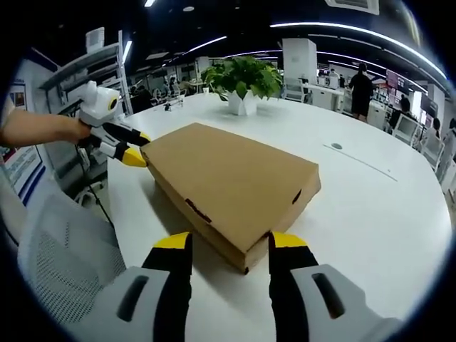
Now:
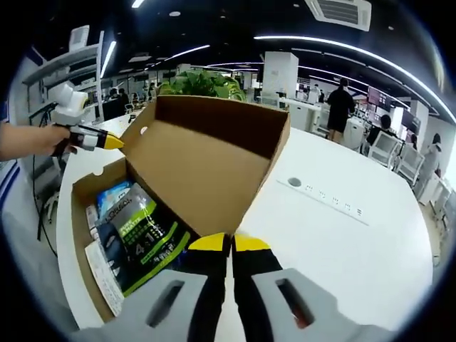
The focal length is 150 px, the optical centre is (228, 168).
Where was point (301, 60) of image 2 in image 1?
[319, 45]
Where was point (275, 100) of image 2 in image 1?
[299, 86]
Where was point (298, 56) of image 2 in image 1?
[315, 42]
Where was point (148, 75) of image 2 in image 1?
[166, 70]
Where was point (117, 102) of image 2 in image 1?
[141, 97]
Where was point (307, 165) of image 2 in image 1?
[343, 136]
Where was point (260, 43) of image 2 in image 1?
[276, 30]
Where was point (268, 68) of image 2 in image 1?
[288, 55]
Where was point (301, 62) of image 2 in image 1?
[318, 47]
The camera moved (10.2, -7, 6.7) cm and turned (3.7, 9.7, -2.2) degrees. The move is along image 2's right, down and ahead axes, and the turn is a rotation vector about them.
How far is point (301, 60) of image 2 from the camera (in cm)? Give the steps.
In image 1: (319, 45)
Lens distortion: too large to triangulate
Depth: about 439.0 cm
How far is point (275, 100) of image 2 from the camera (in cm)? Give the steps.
In image 1: (299, 86)
Lens distortion: too large to triangulate
Depth: about 286.1 cm
